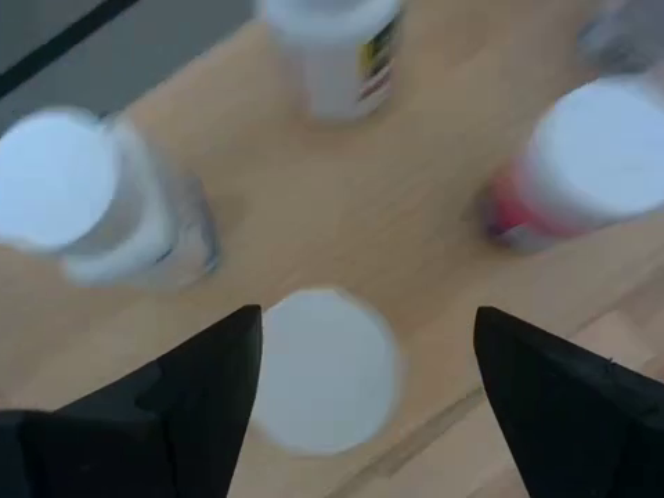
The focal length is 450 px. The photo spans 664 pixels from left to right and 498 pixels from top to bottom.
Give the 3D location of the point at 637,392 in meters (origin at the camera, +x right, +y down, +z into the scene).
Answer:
(0.045, 0.021, 0.065)

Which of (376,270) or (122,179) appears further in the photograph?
(376,270)

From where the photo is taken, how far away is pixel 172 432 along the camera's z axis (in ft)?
0.191

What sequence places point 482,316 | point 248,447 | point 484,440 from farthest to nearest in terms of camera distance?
point 484,440 > point 248,447 > point 482,316

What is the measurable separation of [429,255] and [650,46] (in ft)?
0.376

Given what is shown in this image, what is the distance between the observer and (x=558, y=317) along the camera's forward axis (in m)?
0.183

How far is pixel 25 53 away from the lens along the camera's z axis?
132.4 centimetres

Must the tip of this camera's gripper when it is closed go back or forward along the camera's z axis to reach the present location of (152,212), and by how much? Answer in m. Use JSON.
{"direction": "forward", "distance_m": 0.031}

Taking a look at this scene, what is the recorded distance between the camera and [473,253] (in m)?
0.190

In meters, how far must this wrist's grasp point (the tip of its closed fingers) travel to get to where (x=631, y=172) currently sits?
0.079

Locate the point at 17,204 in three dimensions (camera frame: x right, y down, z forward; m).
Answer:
(-0.085, -0.012, 0.120)

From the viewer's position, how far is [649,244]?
0.183m

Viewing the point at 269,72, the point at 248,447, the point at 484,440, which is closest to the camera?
the point at 248,447

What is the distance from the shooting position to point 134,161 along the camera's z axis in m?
0.133

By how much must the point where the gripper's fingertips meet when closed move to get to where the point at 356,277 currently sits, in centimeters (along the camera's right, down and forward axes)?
(-0.1, -0.8, 8.4)

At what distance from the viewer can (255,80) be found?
0.684 ft

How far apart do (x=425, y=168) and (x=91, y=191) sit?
0.131 metres

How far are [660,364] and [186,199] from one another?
338 millimetres

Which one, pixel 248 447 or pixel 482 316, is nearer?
pixel 482 316

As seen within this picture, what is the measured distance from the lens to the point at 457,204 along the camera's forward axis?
193 millimetres

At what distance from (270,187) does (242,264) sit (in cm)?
3.7

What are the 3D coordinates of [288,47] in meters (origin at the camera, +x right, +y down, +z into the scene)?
(-0.015, -0.070, 0.156)

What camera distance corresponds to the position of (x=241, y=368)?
0.283 feet

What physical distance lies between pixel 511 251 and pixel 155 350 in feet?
0.520

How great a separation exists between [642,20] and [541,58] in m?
0.041

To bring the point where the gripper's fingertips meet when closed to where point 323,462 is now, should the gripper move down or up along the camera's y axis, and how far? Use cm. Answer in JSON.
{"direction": "down", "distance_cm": 6.7}
